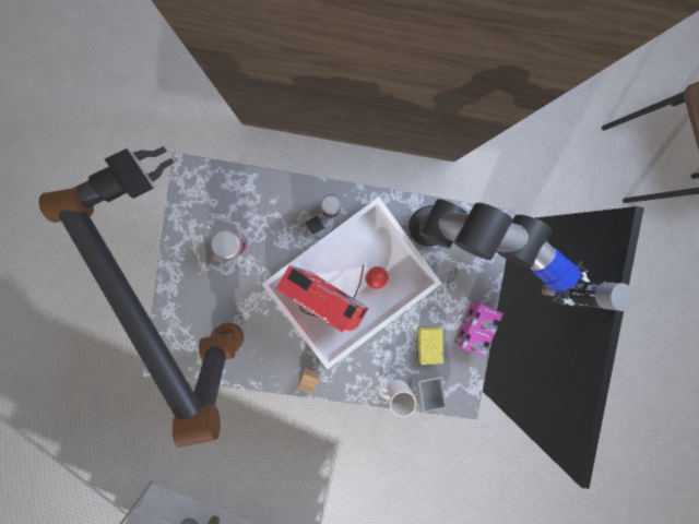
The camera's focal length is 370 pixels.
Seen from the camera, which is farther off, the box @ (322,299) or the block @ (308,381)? The block.
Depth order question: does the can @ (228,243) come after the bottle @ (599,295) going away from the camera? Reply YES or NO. YES.
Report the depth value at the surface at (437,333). 109.1 cm.
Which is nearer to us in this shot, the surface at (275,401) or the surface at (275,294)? The surface at (275,294).
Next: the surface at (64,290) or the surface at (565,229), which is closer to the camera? The surface at (565,229).
